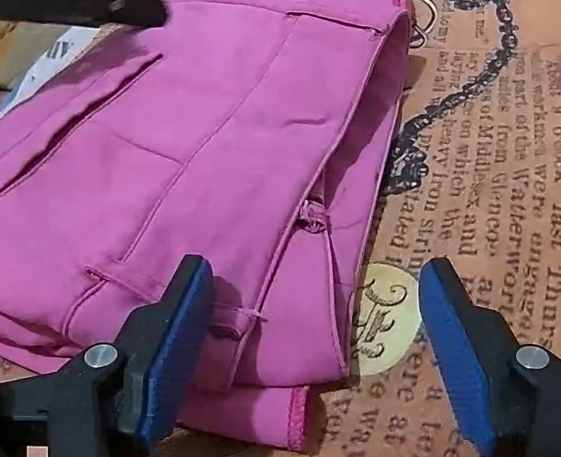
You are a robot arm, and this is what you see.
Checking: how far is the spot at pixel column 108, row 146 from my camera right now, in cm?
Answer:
17.6 cm.
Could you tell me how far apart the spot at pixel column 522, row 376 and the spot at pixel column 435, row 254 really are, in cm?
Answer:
8.0 cm.
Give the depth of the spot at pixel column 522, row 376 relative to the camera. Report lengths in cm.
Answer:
7.2 cm.
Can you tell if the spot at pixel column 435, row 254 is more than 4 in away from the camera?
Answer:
Yes.
